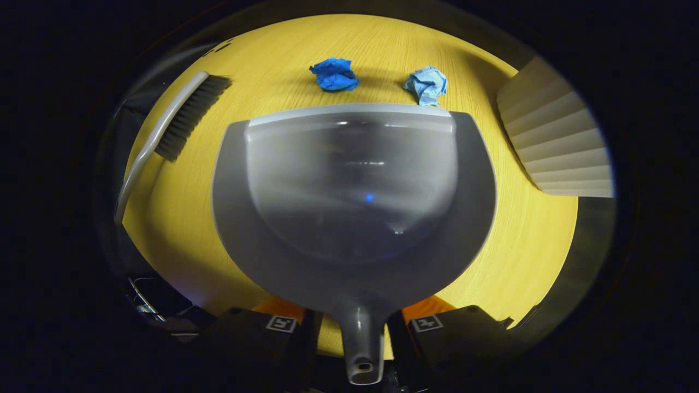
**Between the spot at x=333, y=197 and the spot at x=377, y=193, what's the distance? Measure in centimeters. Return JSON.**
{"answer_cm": 4}

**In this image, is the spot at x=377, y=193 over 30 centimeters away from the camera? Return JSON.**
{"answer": false}

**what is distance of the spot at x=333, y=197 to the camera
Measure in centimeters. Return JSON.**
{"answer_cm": 15}

